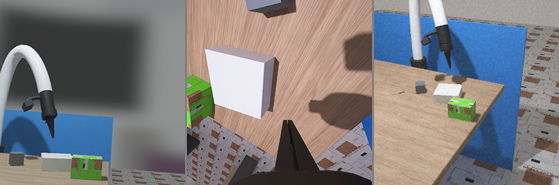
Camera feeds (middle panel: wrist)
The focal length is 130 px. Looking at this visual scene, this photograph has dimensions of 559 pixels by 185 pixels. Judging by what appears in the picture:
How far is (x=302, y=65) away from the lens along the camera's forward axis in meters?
0.195

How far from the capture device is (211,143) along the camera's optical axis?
216.5 centimetres

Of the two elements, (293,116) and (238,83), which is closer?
(238,83)

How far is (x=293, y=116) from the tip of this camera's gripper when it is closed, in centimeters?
11.2

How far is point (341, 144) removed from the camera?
1.291m

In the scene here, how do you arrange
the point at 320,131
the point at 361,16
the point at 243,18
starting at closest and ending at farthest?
the point at 361,16 < the point at 243,18 < the point at 320,131

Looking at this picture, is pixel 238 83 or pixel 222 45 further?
pixel 222 45

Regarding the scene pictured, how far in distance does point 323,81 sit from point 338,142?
4.356ft

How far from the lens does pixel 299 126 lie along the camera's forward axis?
25.5cm

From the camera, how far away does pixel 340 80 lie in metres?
0.188

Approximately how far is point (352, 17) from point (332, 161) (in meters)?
1.651

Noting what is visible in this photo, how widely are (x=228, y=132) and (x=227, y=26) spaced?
1.891 m

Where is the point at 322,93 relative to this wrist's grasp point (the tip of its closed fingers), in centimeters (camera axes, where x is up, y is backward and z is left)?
(3.1, -6.9, -6.3)

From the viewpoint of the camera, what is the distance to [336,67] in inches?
7.14

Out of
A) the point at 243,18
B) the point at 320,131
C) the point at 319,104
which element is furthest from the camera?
the point at 320,131

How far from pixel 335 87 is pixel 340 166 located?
163.4cm

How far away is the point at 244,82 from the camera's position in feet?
0.638

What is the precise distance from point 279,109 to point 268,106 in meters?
0.024

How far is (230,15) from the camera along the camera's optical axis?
195mm

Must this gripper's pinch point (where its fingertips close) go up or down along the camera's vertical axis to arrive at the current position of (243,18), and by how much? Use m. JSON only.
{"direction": "up", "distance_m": 0.146}

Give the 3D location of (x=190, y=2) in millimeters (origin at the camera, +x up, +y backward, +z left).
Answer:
(148, -206, 147)

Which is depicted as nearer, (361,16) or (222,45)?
(361,16)

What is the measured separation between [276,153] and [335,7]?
0.318 m

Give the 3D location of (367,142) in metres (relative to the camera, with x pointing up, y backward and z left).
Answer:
(-0.475, -1.181, -0.831)

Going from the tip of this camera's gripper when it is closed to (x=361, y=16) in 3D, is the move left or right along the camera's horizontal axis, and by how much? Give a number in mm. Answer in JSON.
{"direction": "right", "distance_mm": 88}

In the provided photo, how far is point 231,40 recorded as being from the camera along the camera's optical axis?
0.214 meters

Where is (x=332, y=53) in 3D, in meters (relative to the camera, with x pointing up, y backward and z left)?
(0.055, -0.175, -0.073)
